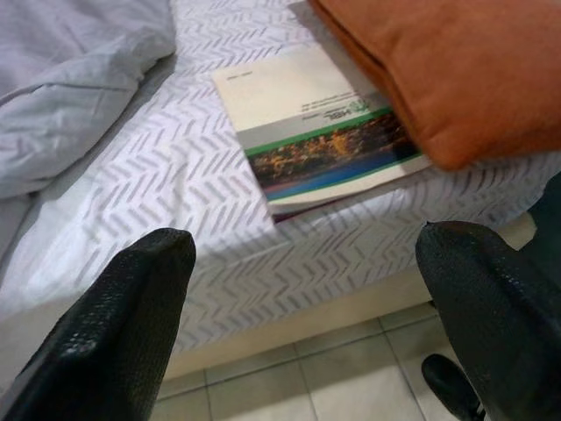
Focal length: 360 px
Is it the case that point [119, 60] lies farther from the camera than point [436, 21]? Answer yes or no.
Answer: yes
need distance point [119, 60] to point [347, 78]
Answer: 29 cm
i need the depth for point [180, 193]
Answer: 38 cm
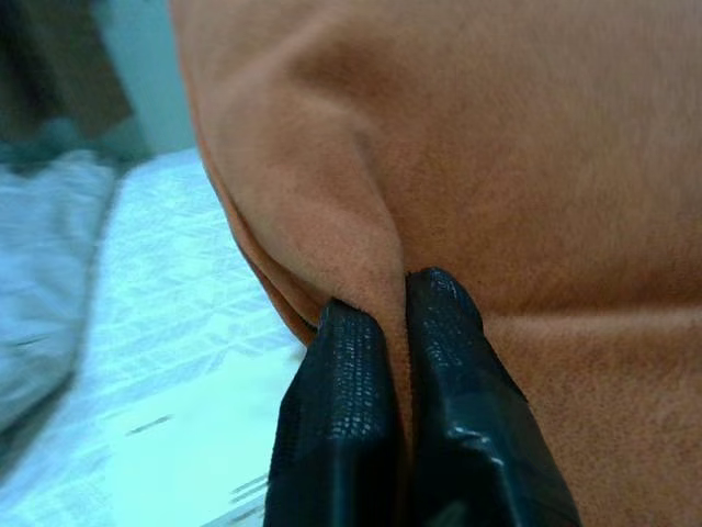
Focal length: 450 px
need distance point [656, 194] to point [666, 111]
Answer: 2 cm
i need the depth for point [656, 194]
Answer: 9 cm
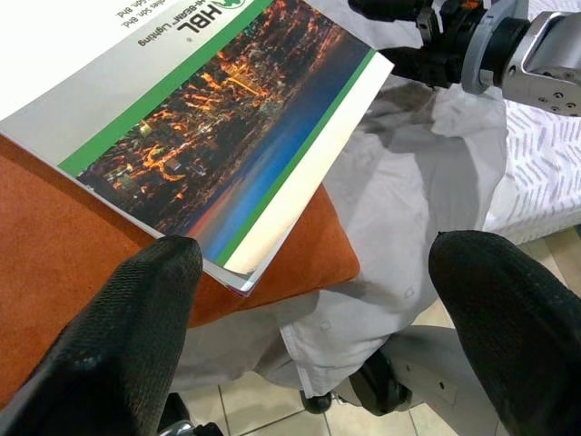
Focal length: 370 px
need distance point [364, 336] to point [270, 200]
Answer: 20 cm
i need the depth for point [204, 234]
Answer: 17 cm
